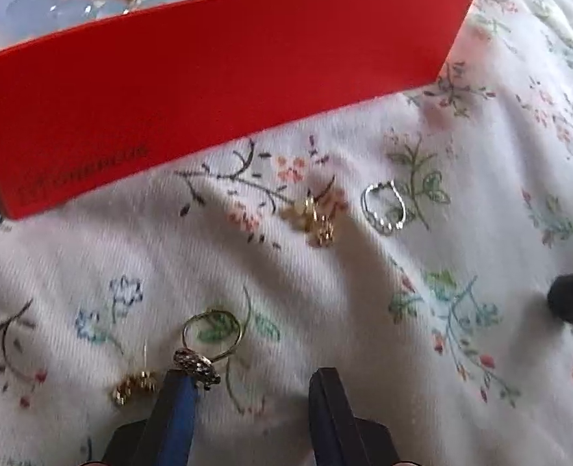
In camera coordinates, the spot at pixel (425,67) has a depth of 18.6 cm.
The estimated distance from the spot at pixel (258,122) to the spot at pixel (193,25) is 5.0 cm.
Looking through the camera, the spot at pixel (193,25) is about 11.0 cm away.
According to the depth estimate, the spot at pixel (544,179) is 17.8 cm from the camera.
